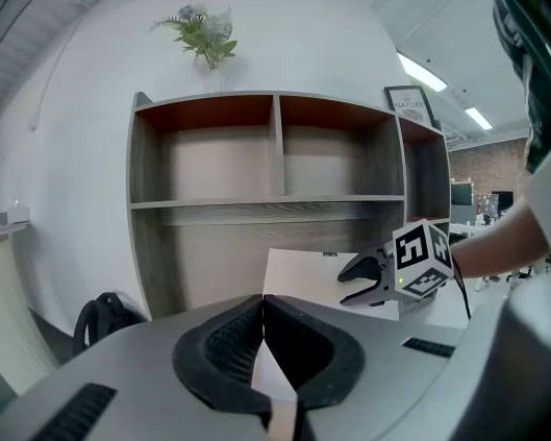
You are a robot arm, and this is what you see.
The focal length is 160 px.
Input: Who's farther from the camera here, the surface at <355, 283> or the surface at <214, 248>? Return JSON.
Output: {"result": "surface at <214, 248>"}
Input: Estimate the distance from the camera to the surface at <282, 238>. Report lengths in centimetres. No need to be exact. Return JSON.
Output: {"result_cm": 43}
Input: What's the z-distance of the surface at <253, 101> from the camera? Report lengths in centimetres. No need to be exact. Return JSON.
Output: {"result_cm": 28}
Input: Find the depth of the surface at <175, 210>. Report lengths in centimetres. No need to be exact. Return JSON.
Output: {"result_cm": 37}
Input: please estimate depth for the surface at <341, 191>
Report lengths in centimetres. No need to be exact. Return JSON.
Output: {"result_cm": 45}
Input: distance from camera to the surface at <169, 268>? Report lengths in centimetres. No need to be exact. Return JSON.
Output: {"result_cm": 38}
